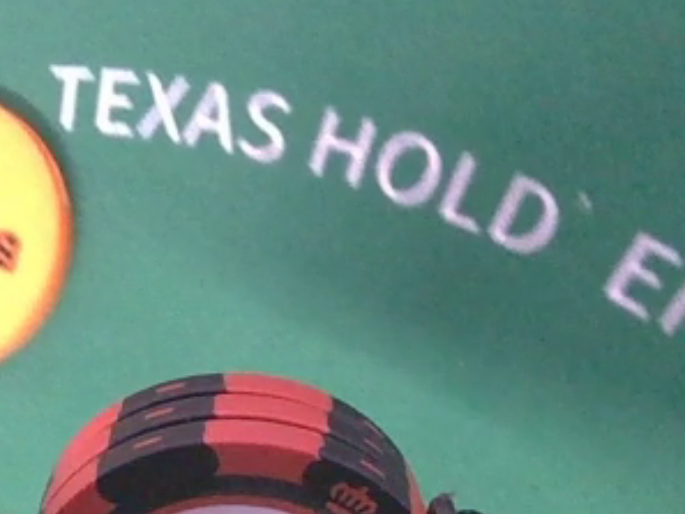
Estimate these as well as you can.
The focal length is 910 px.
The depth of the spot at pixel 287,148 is 5.7 in.
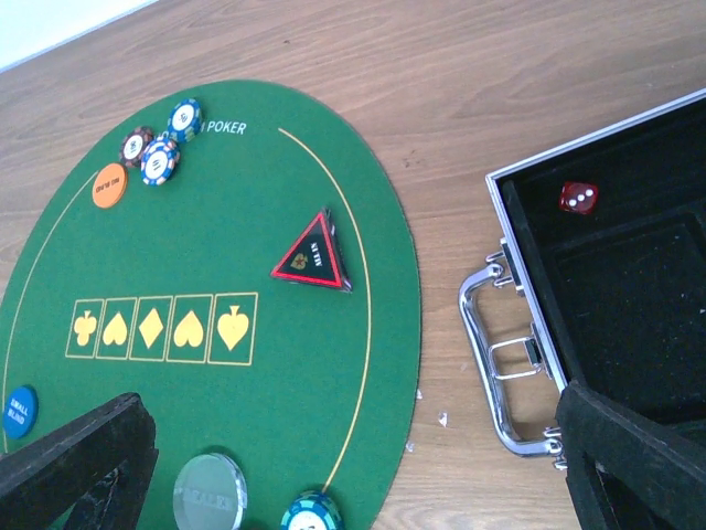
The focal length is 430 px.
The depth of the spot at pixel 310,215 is 13.2 in.
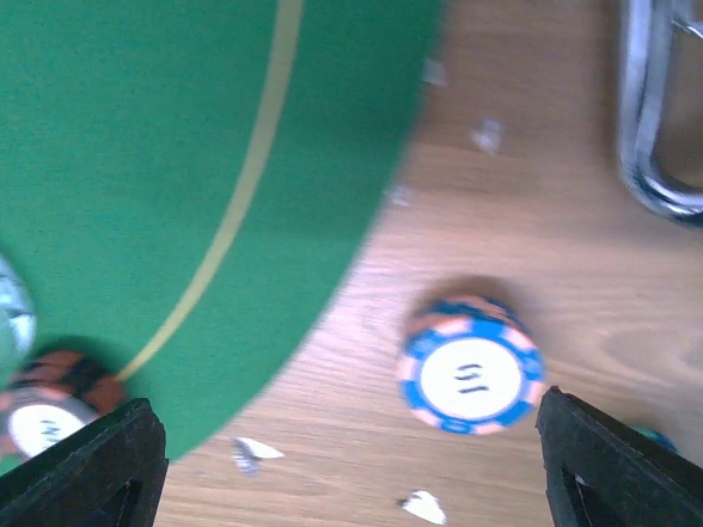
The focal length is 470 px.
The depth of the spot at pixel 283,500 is 7.0 in.
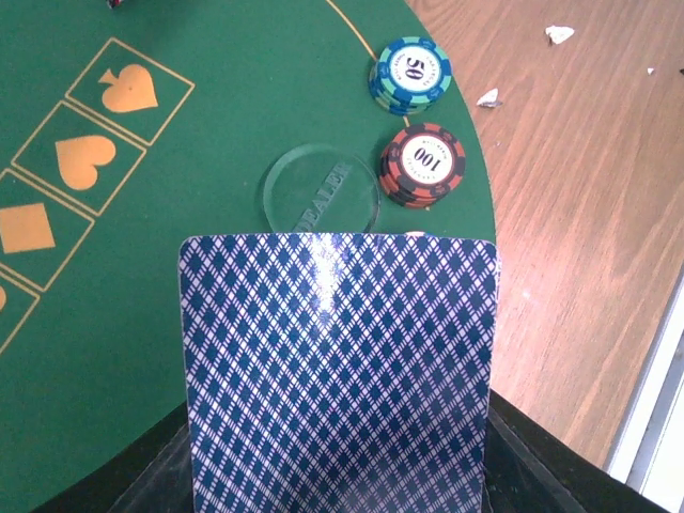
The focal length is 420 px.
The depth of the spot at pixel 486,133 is 9.4 in.
